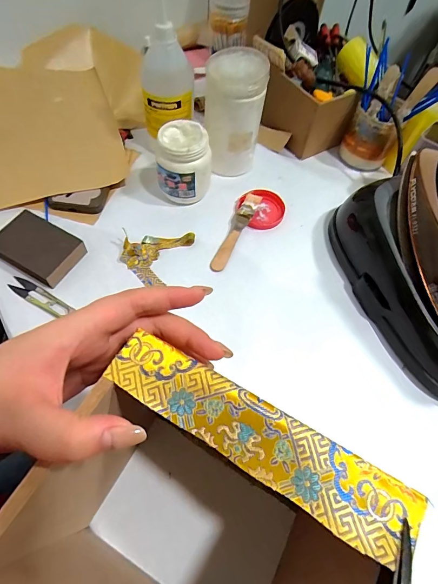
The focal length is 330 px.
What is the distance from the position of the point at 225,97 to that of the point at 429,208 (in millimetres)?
280

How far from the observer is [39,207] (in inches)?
19.02

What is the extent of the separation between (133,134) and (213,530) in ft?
1.95

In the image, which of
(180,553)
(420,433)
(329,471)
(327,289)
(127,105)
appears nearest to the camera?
(329,471)

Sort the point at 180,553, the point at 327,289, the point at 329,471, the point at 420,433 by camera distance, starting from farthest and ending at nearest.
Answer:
the point at 327,289
the point at 420,433
the point at 180,553
the point at 329,471

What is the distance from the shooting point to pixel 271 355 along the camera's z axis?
0.41 m

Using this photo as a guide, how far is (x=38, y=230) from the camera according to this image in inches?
17.05

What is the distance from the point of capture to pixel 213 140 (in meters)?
0.50

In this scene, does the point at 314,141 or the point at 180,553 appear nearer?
the point at 180,553

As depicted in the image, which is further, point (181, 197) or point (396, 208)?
point (181, 197)

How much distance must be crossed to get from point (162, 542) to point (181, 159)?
1.382ft

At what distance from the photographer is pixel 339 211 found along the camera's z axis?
0.47 meters

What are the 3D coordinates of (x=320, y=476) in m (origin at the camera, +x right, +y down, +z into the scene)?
(0.053, 0.096, 0.170)

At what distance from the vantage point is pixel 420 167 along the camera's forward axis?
1.205 feet

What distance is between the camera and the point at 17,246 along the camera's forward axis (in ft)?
1.36

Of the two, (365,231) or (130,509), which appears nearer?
(130,509)

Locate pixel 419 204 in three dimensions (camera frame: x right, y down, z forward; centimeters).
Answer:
(22.2, -9.7, 36.1)

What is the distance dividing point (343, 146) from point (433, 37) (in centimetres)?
95.6

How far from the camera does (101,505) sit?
30.7 cm

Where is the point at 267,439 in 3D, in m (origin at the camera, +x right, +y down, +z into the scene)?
(0.026, 0.081, 0.179)

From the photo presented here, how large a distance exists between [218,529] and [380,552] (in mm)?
196

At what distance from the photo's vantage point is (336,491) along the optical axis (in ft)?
0.55

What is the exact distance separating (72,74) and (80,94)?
0.096 ft
